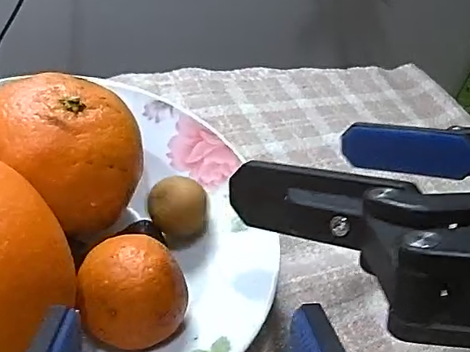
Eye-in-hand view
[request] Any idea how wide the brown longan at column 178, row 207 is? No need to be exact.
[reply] 24 mm
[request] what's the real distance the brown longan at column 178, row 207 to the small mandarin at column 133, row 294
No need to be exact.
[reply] 53 mm
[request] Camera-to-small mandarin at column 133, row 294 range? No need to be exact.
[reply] 155 mm
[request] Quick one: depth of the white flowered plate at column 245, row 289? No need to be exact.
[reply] 182 mm
